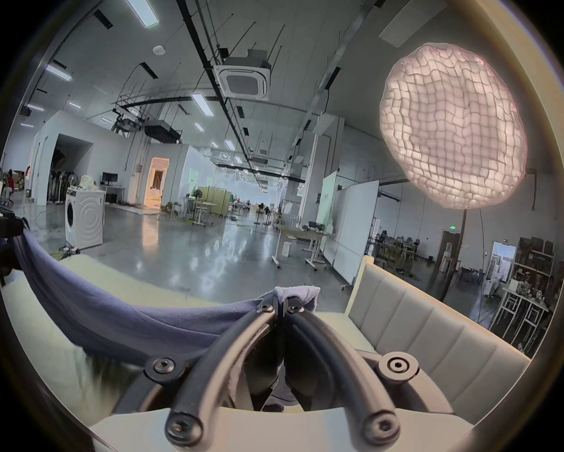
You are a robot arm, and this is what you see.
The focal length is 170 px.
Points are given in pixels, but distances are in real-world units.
The distance separating pixel column 196, row 183 and pixel column 140, row 216 is roughly three hundred three centimetres.
Pixel column 137, row 183 and pixel column 263, row 260 sit about six hundred fifty-seven centimetres from each other.
Ranking pixel column 250, row 294 and pixel column 137, row 183 by depth, the farther comes out as pixel column 137, row 183.
The z-distance from the camera to pixel column 281, row 218 is six hundred ninety-four centimetres.
Judging by eye, pixel column 140, row 216 is four hundred five centimetres from the camera.
From the viewpoint of this photo, pixel column 263, row 260 is three hundred sixteen centimetres away.
From pixel column 250, row 294 to pixel column 281, row 218 it is five hundred twenty-six centimetres.
The camera sees pixel column 384, row 170 at a depth of seven hundred one centimetres.
